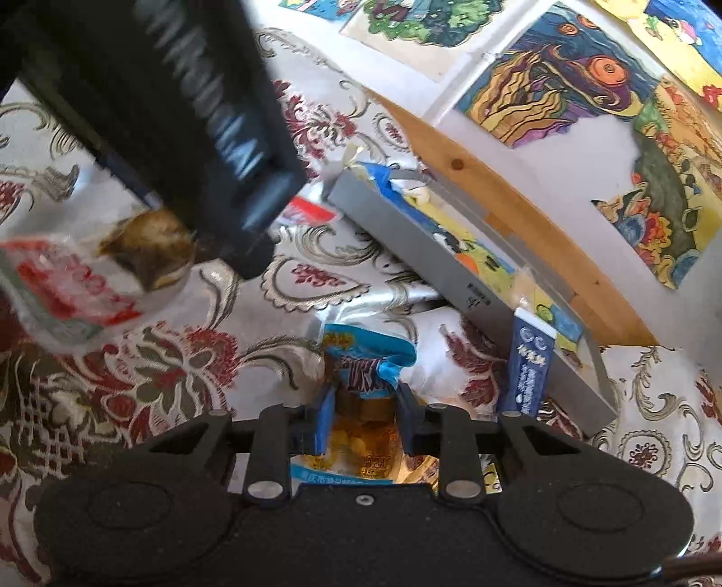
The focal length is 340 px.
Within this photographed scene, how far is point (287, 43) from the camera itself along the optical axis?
0.345 meters

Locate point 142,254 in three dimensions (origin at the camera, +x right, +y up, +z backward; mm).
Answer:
(-70, 18, -87)

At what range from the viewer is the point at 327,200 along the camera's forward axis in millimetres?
320

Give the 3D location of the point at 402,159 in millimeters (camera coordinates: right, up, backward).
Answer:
(50, 203, -416)

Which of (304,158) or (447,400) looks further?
(304,158)

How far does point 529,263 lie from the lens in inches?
18.56

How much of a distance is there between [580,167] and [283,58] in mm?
500

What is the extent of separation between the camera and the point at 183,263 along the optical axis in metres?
0.095

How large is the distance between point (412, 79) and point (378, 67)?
0.078 metres

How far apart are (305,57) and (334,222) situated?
26.3cm

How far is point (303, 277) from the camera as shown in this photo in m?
0.218

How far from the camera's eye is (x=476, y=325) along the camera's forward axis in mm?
279

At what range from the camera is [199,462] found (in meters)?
0.060

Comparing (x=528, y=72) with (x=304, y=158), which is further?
(x=528, y=72)

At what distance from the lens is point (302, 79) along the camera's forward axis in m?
0.337

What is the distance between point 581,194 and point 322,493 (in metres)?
0.613

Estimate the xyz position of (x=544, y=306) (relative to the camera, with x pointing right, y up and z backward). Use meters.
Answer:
(0.268, 0.007, -0.453)

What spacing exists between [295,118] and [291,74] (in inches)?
3.06

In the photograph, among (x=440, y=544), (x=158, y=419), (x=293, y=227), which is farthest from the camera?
(x=293, y=227)

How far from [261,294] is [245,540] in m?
0.174

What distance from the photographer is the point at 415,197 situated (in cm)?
46.1

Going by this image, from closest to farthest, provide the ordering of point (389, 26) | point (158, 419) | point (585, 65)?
point (158, 419), point (585, 65), point (389, 26)

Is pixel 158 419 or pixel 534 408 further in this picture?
pixel 534 408
